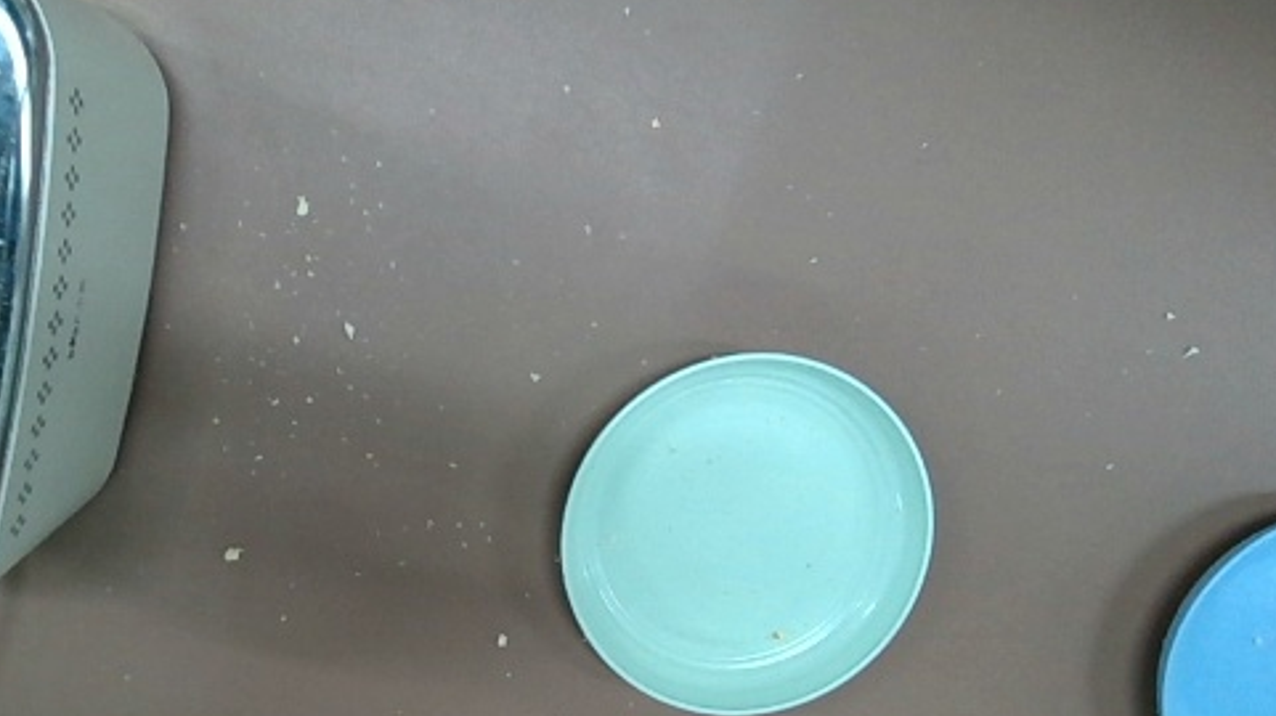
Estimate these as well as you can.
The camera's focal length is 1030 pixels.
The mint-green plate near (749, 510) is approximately 20.1 centimeters in width.
